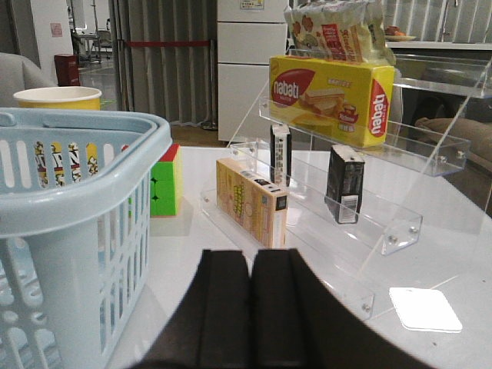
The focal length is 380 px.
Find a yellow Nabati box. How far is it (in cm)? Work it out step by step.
Position in the image: (337, 100)
Edges: (325, 135), (332, 61)
Size in the image = √((332 - 325)² + (135 - 61)²) = 74 px
Real size ≈ 9.2 cm
Depth = focal length · real size / size in the image = 380 · 9.2 / 74 = 47.2 cm
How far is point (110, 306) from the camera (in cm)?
31.5
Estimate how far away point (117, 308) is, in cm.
32.8
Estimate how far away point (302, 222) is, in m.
0.580
